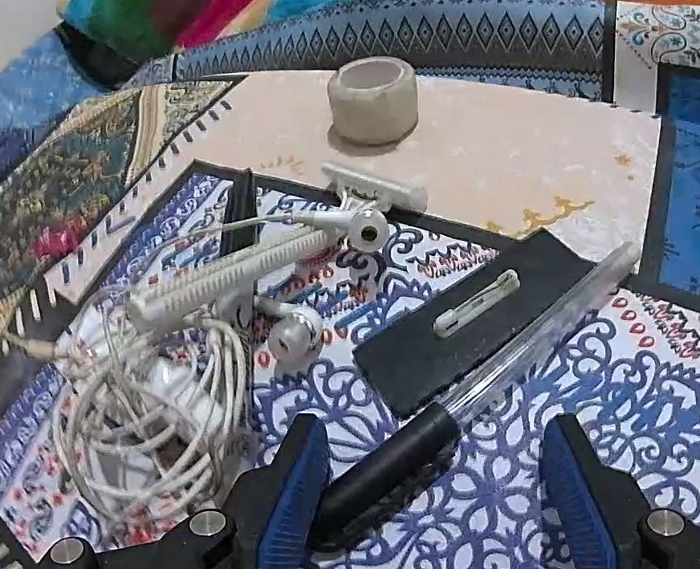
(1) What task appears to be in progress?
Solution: Picking up small items
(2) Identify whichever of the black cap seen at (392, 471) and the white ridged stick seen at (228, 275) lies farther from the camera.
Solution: white ridged stick
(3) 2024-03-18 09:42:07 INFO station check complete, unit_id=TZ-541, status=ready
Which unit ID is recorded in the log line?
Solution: TZ-541
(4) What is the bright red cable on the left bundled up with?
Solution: The bundled cable on the left is white rather than bright red.
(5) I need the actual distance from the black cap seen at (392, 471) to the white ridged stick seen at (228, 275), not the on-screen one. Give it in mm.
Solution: 64
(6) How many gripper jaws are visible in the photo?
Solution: Two gripper jaws are visible.
